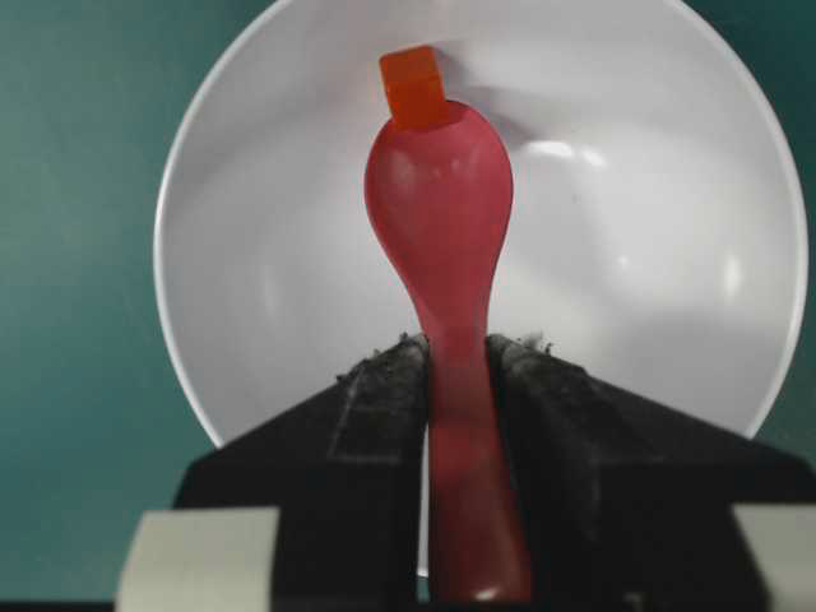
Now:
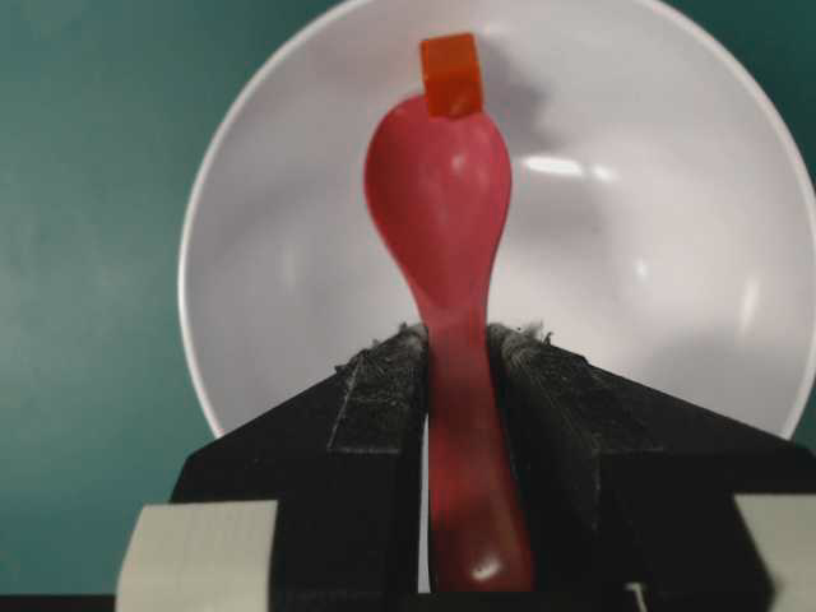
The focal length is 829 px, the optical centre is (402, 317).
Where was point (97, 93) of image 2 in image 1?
[53, 35]
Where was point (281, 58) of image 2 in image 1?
[256, 29]
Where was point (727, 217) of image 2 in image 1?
[710, 196]
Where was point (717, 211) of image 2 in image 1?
[700, 189]
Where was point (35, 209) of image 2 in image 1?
out of view
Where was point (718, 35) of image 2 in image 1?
out of view
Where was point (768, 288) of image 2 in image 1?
[747, 274]
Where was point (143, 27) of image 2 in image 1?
out of view
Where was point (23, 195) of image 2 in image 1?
out of view
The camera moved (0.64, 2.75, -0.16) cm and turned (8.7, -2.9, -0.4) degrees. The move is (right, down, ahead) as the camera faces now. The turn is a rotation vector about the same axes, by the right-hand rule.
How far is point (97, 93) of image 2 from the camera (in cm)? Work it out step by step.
Match in image 1: (53, 35)
Lens distortion: small
Corrected for the turn = (53, 35) rotated by (-8.7, 2.9, 0.4) degrees = (115, 171)
Parallax in y = 171 - 93 = 78 px
Pixels from centre = 171 - 317 = -146 px
Depth = (focal length * move down - pixels from centre * move ahead) / parallax = (829 * 2.75 - (-146) * (-0.16)) / 78 = (2279.75 - 23.36) / 78 = 2256.39 / 78 = 28.9 cm
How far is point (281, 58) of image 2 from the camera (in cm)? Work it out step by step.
Match in image 1: (256, 29)
Lens distortion: small
Corrected for the turn = (256, 29) rotated by (-8.7, 2.9, 0.4) degrees = (305, 165)
Parallax in y = 165 - 58 = 107 px
Pixels from centre = 165 - 317 = -152 px
Depth = (focal length * move down - pixels from centre * move ahead) / parallax = (829 * 2.75 - (-152) * (-0.16)) / 107 = (2279.75 - 24.32) / 107 = 2255.43 / 107 = 21.1 cm
